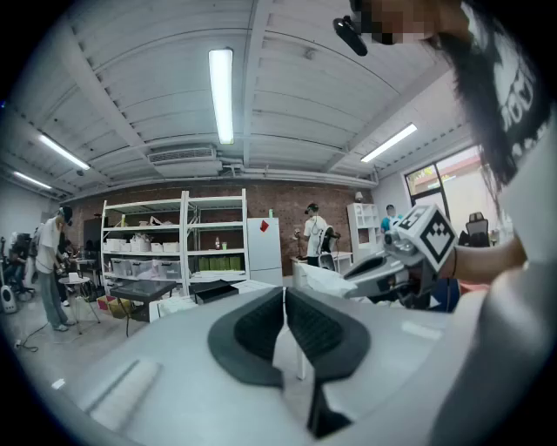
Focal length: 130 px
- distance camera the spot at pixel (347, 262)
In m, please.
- ~2.62 meters
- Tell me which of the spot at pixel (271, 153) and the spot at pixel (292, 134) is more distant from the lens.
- The spot at pixel (271, 153)
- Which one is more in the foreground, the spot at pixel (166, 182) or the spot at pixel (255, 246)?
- The spot at pixel (255, 246)
